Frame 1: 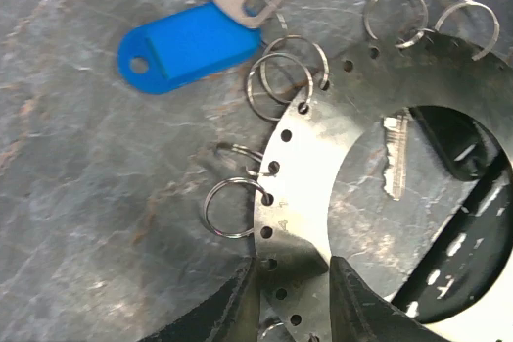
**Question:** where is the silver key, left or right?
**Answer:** right

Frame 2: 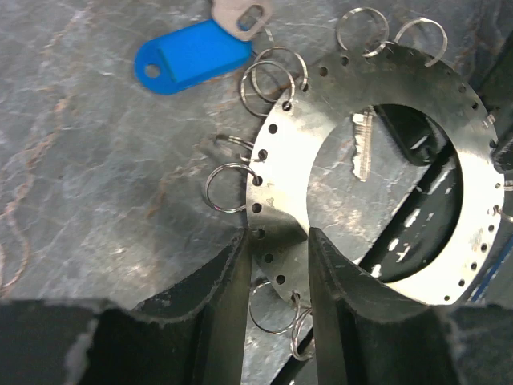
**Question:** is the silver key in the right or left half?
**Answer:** right

